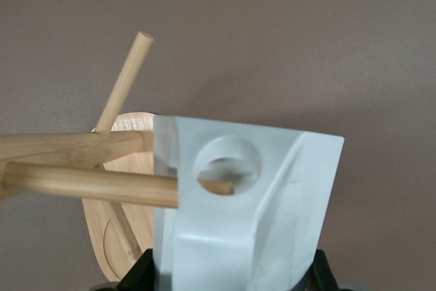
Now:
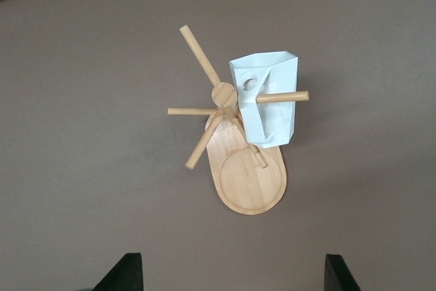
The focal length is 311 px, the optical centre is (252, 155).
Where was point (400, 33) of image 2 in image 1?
[400, 23]
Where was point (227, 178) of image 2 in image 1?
[117, 241]
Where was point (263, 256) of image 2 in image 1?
out of view
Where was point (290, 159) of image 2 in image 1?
hidden
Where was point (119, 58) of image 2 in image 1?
out of view
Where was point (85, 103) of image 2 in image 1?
out of view
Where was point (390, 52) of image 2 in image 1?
[383, 51]
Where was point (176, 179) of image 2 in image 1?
[25, 242]
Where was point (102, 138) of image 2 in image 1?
out of view
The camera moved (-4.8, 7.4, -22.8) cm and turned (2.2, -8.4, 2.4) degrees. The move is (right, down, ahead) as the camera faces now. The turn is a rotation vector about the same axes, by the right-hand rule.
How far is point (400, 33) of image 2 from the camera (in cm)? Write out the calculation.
In image 1: (400, 23)
Lens distortion: small
Corrected for the turn = (400, 23) rotated by (-2.2, 8.4, -2.4) degrees = (451, 19)
Parallax in x = 451 − 400 = 51 px
Pixels from centre = 451 − 252 = 199 px
Depth = (focal length × move right − pixels from centre × move ahead) / parallax = (311 × (-4.8) − 199 × (-22.8)) / 51 = (-1492.8 − (-4537.2)) / 51 = 3044.4 / 51 = 59.7 cm
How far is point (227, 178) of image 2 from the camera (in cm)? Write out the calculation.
In image 1: (117, 241)
Lens distortion: small
Corrected for the turn = (117, 241) rotated by (-2.2, 8.4, -2.4) degrees = (171, 254)
Parallax in y = 254 − 178 = 76 px
Pixels from centre = 254 − 155 = 99 px
Depth = (focal length × move down − pixels from centre × move ahead) / parallax = (311 × 7.4 − 99 × (-22.8)) / 76 = (2301.4 − (-2257.2)) / 76 = 4558.6 / 76 = 60.0 cm
